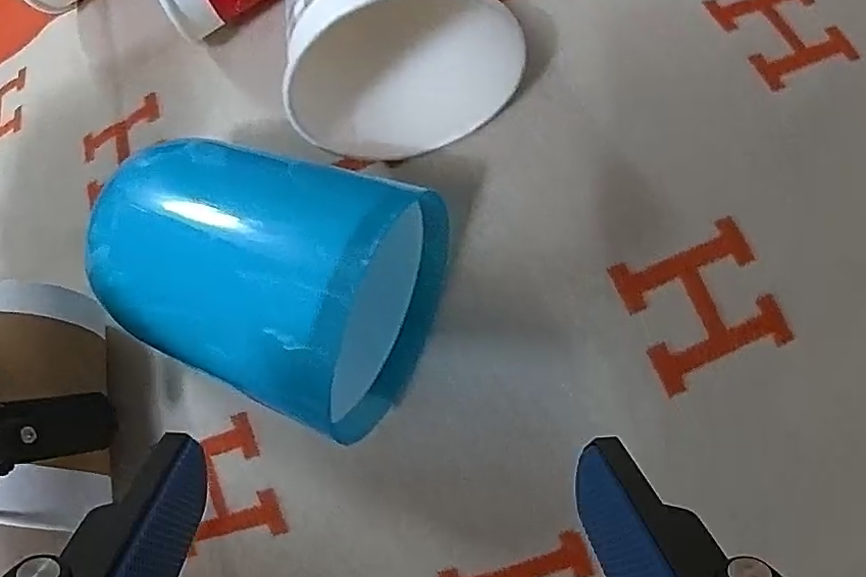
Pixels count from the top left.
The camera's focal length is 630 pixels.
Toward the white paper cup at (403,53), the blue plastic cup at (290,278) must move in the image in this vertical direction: up.
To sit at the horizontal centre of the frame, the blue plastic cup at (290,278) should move right.
